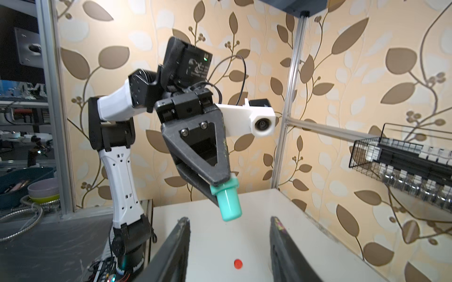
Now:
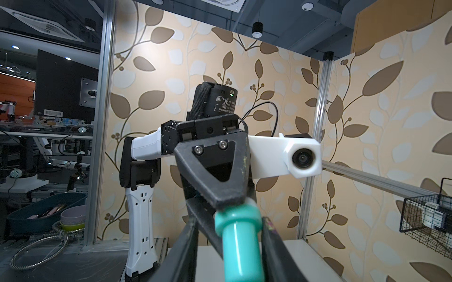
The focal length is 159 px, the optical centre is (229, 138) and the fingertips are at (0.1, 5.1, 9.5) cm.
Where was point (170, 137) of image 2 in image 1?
[140, 89]
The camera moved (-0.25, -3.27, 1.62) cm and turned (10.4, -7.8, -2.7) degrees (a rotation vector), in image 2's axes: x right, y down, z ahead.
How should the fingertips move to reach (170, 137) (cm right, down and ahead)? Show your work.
Match in image 1: (140, 89)
Lens distortion: small, but non-square pixels can throw off triangulation
Depth ~ 29.5 cm
Right of the camera = (x - centre x) * depth / focal length = (170 - 229) * 29.5 / 159 = -10.9 cm
Down from the camera = (y - centre y) * depth / focal length = (137 - 138) * 29.5 / 159 = -0.2 cm
From the fingertips = (right, down, depth) - fingertips = (-10.9, -0.2, 29.5) - (0.1, 5.1, 9.5) = (-11.0, -5.3, 20.0) cm
Would the fingertips close on that exact spot? no
